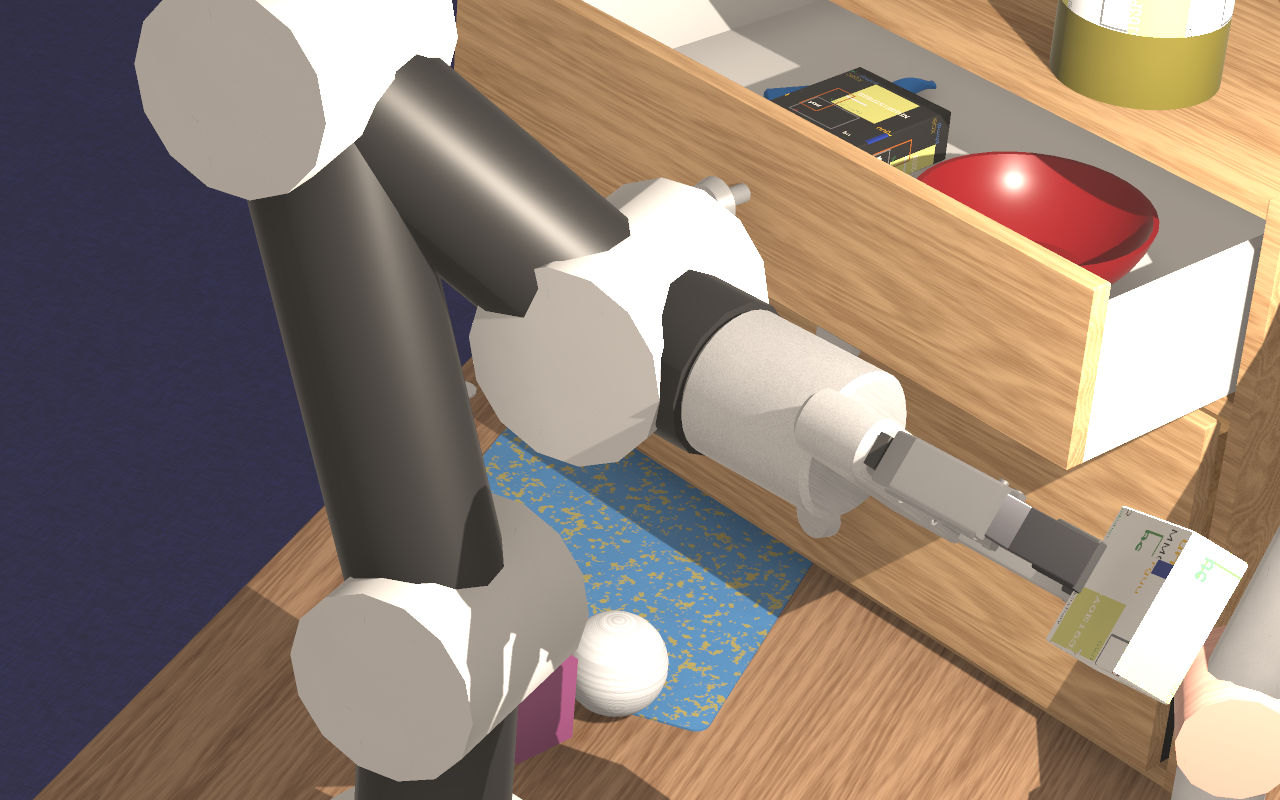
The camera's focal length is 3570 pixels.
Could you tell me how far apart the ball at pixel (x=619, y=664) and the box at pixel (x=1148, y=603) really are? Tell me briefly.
Roughly 49 cm.
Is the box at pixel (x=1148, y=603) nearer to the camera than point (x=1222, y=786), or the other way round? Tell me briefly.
The box at pixel (x=1148, y=603), by the look of it.
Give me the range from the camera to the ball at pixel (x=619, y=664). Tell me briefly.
It's about 188 cm away.
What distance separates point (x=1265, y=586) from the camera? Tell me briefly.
Approximately 163 cm.
